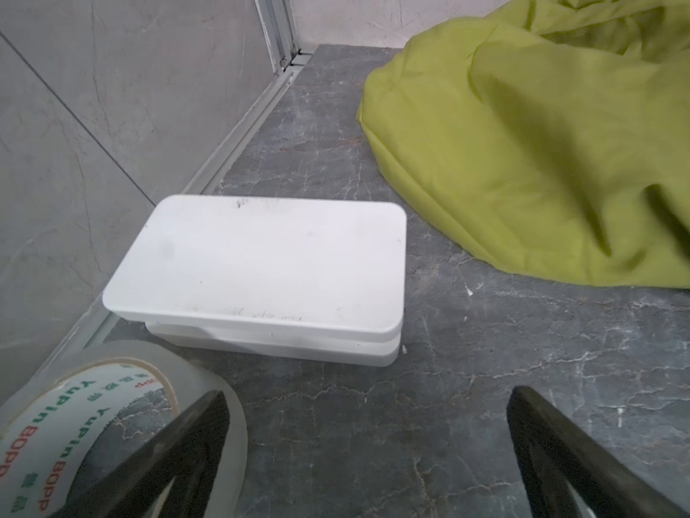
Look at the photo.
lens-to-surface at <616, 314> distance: 15.6cm
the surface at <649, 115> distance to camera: 13.7cm
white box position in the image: <265, 268>
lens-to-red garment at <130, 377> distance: not in frame
